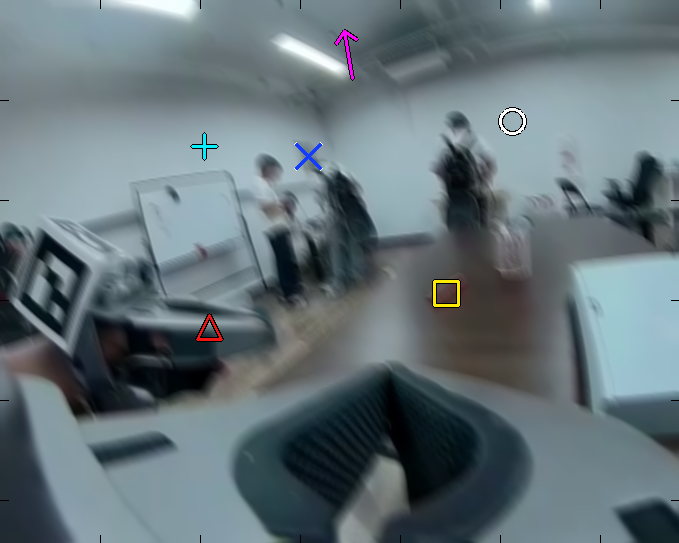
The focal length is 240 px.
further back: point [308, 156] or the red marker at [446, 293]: point [308, 156]
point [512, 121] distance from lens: 263 centimetres
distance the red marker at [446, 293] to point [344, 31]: 386 centimetres
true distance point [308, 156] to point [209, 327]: 468 centimetres
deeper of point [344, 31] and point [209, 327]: point [344, 31]
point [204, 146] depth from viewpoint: 287 centimetres
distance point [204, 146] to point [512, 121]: 436 centimetres
